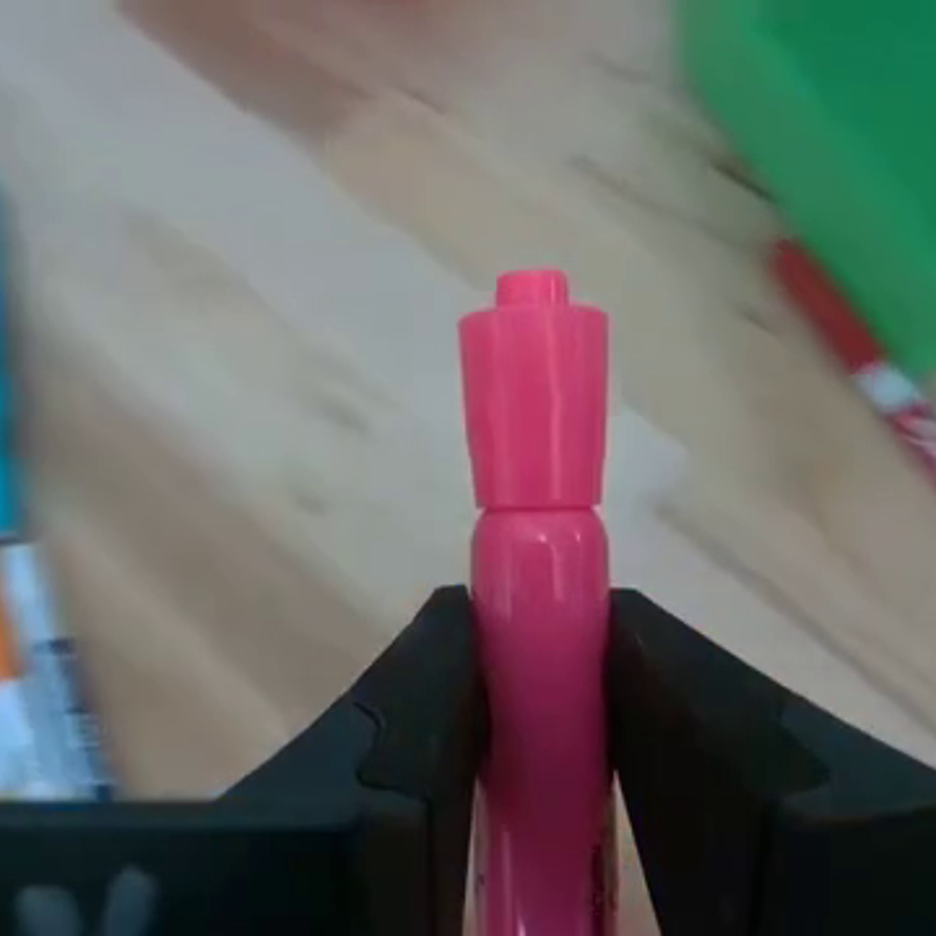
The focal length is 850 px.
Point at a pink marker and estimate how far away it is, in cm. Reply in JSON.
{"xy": [534, 341], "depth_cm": 9.6}
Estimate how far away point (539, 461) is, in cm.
9.6
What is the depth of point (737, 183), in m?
0.26
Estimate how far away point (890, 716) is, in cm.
22.5
